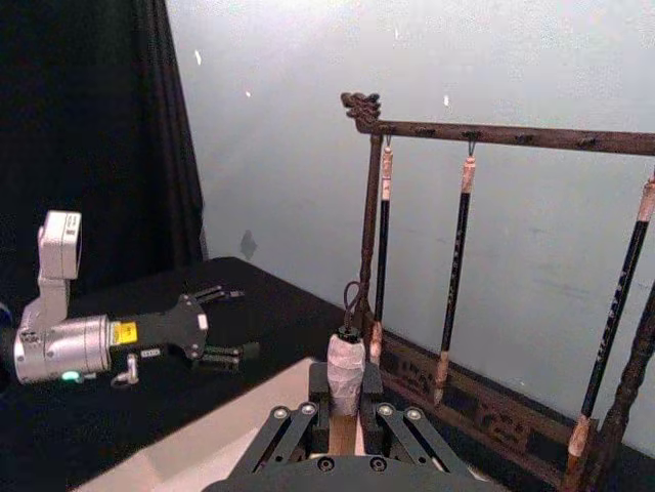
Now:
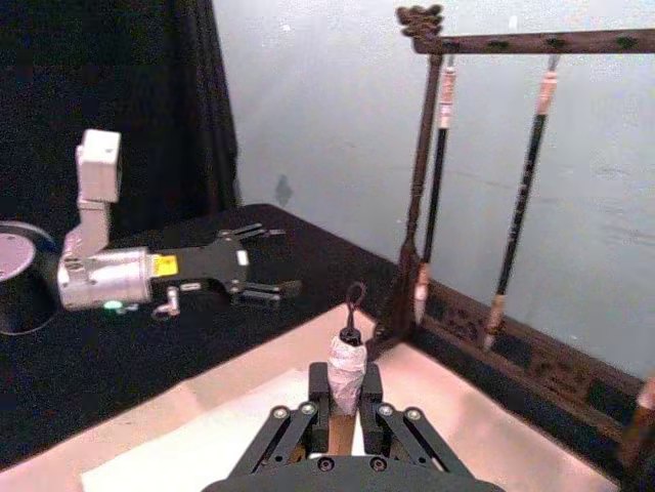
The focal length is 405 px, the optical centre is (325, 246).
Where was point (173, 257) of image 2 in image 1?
[133, 325]
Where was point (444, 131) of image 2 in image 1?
[386, 203]
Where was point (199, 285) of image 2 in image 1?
[159, 351]
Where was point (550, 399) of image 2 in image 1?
[495, 449]
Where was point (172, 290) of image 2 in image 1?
[131, 358]
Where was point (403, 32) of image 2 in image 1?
[348, 114]
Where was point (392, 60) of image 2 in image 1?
[344, 129]
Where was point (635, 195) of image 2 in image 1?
[559, 252]
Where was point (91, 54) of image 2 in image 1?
[57, 119]
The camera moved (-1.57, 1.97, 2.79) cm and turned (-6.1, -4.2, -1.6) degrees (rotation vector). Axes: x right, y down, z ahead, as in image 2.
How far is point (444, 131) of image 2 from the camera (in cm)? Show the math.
Match in image 1: (386, 203)
Lens distortion: small
Without the rotation = (386, 203) rotated by (6.1, 4.2, 1.6) degrees = (420, 160)
Parallax in y = 160 - 131 = 29 px
Pixels from centre = 160 - 246 = -86 px
Depth = (focal length * move down - pixels from centre * move ahead) / parallax = (405 * 1.97 - (-86) * 2.79) / 29 = (797.85 - (-239.94)) / 29 = 1037.79 / 29 = 35.8 cm
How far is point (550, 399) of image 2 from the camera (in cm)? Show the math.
Match in image 1: (495, 449)
Lens distortion: small
Without the rotation = (495, 449) rotated by (6.1, 4.2, 1.6) degrees = (517, 408)
Parallax in x = 517 - 550 = -33 px
Pixels from centre = 517 - 325 = 192 px
Depth = (focal length * move right - pixels from centre * move ahead) / parallax = (405 * (-1.57) - 192 * 2.79) / (-33) = (-635.85 - 535.68) / (-33) = -1171.53 / (-33) = 35.5 cm
